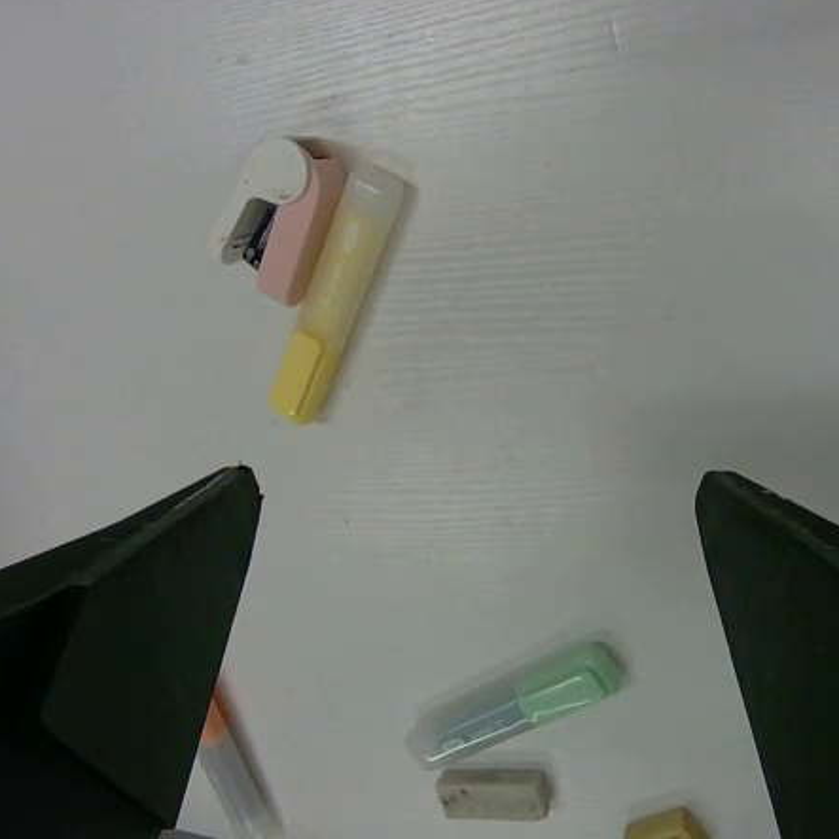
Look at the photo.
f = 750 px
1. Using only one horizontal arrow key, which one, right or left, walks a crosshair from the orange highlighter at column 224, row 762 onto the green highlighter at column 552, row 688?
right
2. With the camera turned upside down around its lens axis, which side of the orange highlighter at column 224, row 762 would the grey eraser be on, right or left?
left
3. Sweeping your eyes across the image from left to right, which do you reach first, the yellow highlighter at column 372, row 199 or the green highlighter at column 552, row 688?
the yellow highlighter
